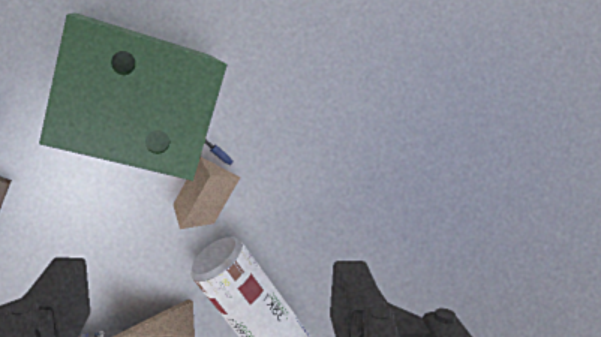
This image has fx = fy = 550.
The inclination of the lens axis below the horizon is 65 deg.
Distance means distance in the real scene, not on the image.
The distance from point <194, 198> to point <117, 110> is 4in.
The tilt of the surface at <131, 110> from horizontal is 0 deg.
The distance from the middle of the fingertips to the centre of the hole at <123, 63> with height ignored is 2in.
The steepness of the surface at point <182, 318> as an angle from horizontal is 34 deg.
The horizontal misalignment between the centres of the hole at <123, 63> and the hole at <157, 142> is 2in.
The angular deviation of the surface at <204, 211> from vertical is 36 deg.
